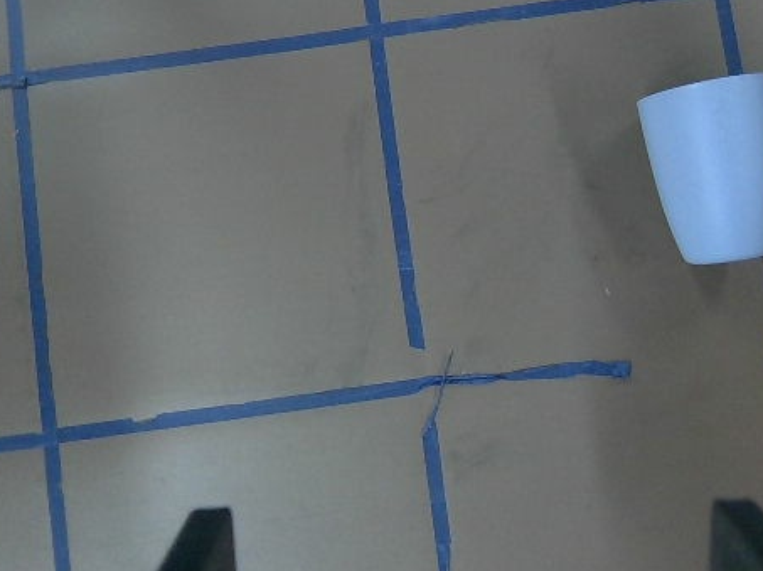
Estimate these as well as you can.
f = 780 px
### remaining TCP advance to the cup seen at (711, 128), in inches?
Looks like 12.0 in.

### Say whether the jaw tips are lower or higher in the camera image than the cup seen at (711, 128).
In the camera image, the jaw tips appear lower than the cup seen at (711, 128).

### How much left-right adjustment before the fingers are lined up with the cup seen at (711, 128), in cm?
About 16.0 cm right.

